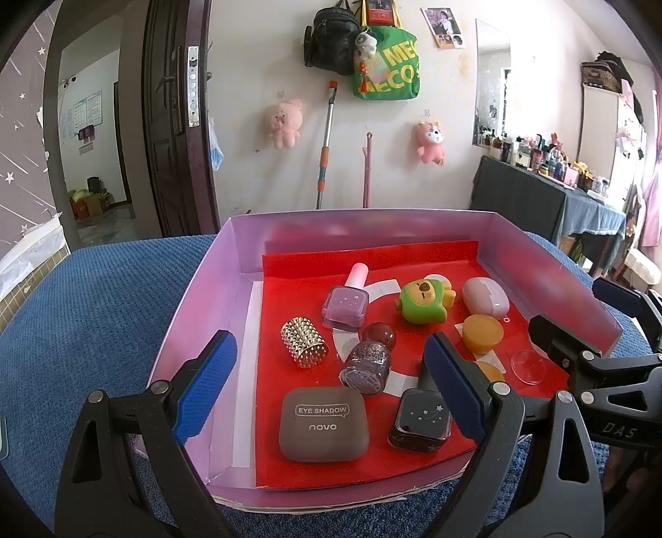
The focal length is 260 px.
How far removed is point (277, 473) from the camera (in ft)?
0.34

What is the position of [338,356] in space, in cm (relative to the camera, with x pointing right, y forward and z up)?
(0.7, 18.4, -7.0)

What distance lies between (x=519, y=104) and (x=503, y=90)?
0.18 m

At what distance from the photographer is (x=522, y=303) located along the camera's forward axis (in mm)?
218

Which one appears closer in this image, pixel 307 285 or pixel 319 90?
pixel 307 285

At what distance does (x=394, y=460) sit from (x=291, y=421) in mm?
65

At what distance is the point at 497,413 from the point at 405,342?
0.466 feet

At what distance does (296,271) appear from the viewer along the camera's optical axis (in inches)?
10.12

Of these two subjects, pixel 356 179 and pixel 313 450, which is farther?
pixel 356 179

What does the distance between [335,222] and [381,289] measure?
0.264 feet

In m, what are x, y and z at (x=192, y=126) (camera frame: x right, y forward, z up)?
(-0.357, 0.527, 0.359)

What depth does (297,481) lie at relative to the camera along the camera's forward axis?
10.0 centimetres

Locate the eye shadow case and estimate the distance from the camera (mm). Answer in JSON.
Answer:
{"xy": [324, 418], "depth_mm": 120}

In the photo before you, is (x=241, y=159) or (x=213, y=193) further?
(x=241, y=159)

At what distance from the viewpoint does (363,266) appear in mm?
253

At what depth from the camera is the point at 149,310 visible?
215mm

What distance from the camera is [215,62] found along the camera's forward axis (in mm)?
871

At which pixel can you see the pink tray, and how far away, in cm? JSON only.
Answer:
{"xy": [199, 298], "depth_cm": 15.3}

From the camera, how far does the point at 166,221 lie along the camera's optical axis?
110.9 cm
